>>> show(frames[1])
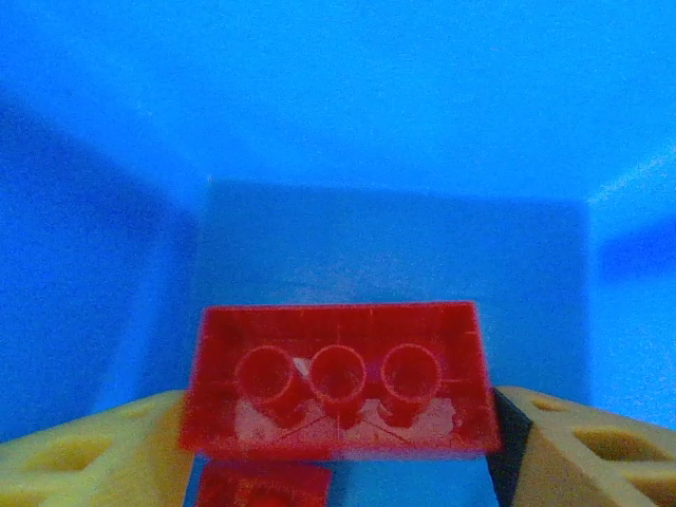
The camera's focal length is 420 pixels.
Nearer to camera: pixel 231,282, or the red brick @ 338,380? red brick @ 338,380
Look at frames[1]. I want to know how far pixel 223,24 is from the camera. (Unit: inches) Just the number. 3.2
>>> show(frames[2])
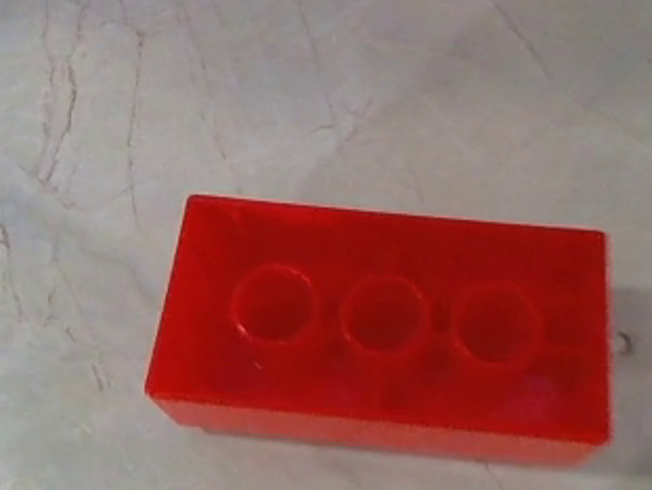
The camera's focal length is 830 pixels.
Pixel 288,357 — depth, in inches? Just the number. 4.7
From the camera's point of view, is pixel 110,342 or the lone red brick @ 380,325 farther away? pixel 110,342
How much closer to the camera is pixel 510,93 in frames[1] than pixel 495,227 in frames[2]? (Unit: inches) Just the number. 1.1
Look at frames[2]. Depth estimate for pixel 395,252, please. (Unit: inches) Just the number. 4.9
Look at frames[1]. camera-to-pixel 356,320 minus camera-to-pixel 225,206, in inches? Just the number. -2.1
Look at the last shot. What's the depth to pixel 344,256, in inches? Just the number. 4.9
